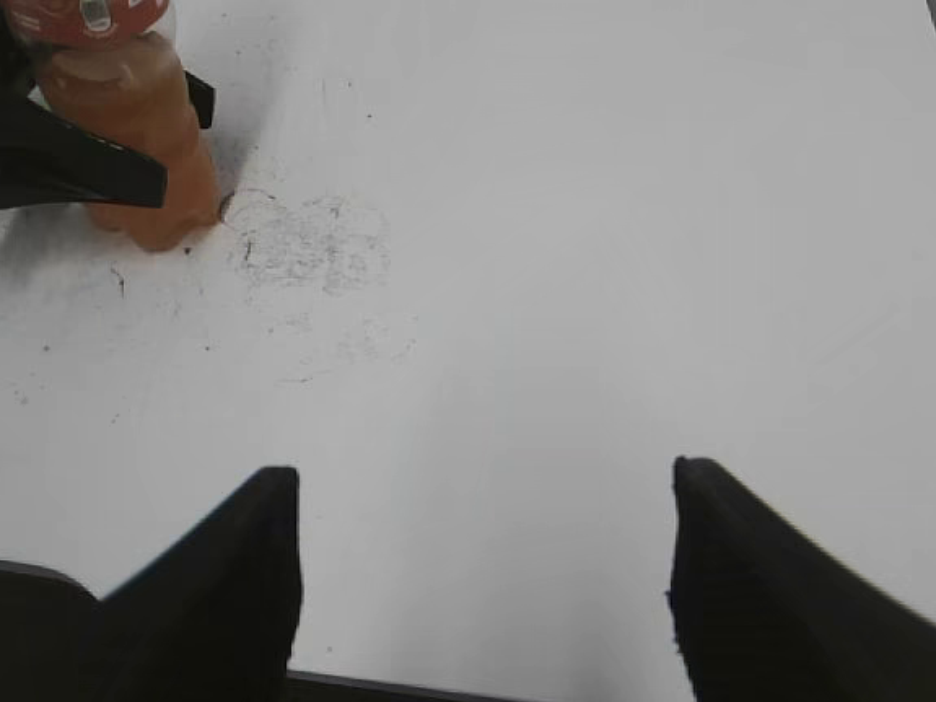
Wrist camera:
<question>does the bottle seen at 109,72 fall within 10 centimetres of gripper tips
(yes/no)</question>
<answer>No</answer>
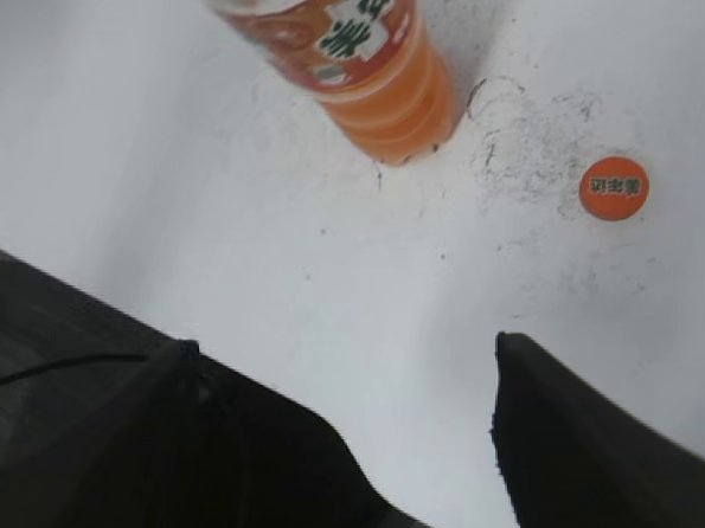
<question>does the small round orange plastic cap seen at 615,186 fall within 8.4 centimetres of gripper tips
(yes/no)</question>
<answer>No</answer>
